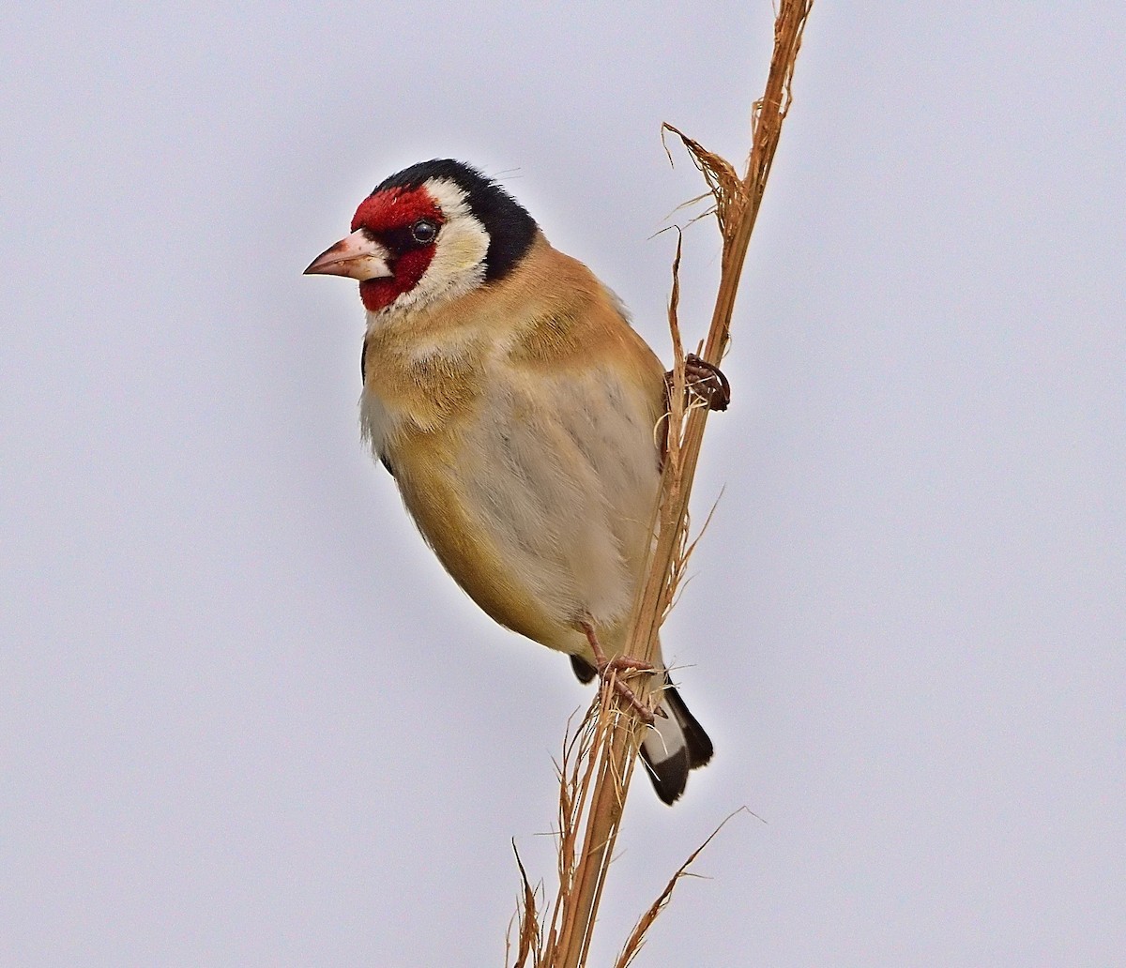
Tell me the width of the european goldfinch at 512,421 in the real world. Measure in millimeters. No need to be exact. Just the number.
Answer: 46
